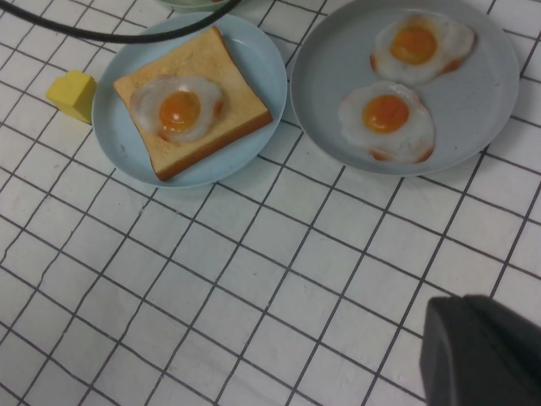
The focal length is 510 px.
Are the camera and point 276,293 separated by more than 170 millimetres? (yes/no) yes
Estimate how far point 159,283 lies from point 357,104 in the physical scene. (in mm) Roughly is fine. ~233 millimetres
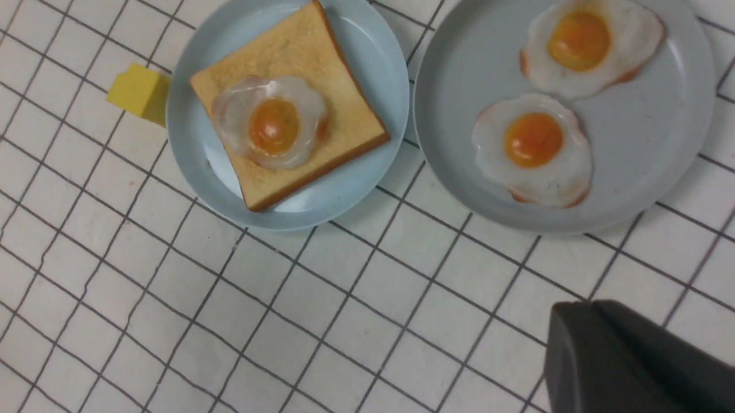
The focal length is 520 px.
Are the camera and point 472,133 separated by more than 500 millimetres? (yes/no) no
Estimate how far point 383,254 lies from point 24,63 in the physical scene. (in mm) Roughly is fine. ~364 millimetres
